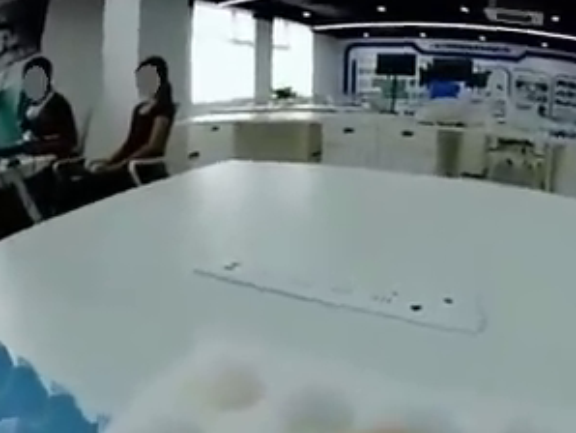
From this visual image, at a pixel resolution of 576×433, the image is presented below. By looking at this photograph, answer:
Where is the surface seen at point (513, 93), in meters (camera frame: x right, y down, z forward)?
(3.528, -2.120, 5.705)

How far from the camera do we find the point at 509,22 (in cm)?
531.8

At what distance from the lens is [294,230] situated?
0.558m

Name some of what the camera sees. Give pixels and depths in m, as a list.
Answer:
- white power strip [345, 294]: 0.372 m
- white tray [236, 406]: 0.193 m

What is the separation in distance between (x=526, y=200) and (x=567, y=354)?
21.99 inches

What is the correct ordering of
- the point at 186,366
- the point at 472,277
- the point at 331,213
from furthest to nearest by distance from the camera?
the point at 331,213, the point at 472,277, the point at 186,366

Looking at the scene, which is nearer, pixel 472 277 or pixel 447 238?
pixel 472 277

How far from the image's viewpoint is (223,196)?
785 millimetres

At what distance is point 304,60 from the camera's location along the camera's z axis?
682.3 cm

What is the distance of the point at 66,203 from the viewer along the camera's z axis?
224.6cm

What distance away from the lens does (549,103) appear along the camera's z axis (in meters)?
5.446

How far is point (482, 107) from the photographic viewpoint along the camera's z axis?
2650mm

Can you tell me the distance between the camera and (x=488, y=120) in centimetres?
259.2

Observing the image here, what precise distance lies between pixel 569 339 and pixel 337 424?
0.227 metres

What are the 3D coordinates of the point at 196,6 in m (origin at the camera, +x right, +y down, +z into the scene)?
(-1.542, -3.184, 5.565)

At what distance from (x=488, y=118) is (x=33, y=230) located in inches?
111.81

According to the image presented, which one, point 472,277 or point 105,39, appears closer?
point 472,277

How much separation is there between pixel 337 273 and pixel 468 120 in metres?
2.511
